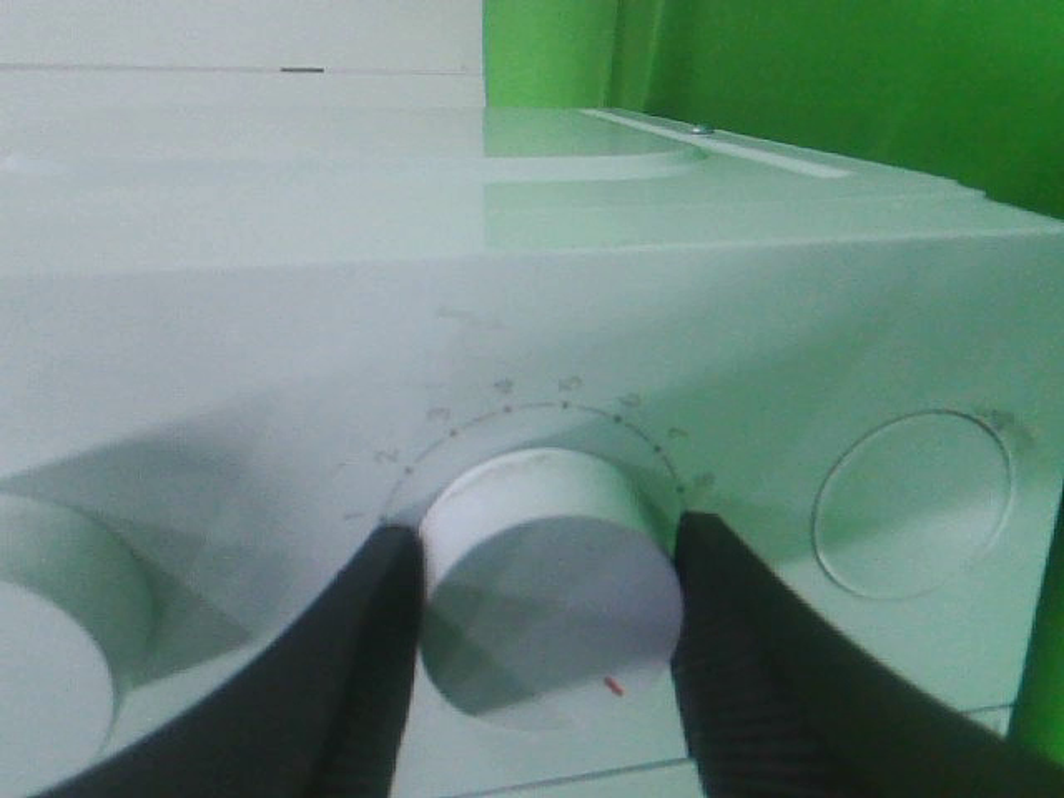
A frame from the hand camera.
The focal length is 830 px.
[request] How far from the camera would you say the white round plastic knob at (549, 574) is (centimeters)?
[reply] 11 cm
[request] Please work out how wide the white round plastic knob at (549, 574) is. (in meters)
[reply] 0.03 m
